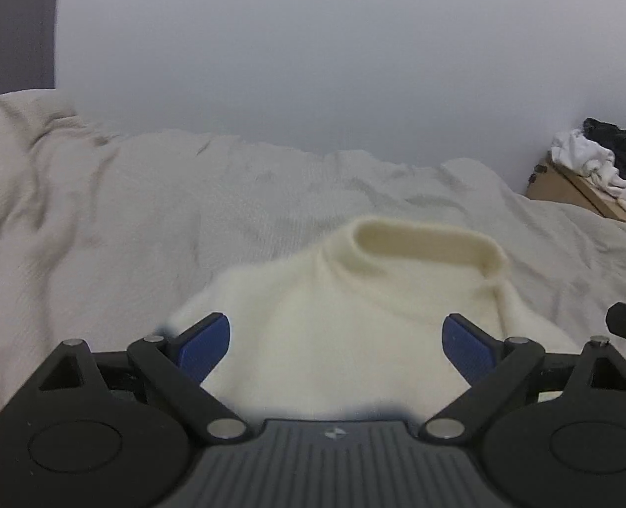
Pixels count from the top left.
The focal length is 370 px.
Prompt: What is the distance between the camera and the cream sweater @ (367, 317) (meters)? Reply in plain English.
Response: Roughly 0.306m from the viewpoint.

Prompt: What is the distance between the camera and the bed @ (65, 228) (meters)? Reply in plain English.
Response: Roughly 0.359m from the viewpoint.

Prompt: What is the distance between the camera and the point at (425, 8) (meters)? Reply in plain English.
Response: Roughly 0.755m from the viewpoint.

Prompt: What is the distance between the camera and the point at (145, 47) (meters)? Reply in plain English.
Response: Roughly 0.885m from the viewpoint.

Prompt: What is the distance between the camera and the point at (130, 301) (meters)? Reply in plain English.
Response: Roughly 0.311m from the viewpoint.

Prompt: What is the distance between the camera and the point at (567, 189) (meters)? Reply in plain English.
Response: Roughly 0.868m from the viewpoint.

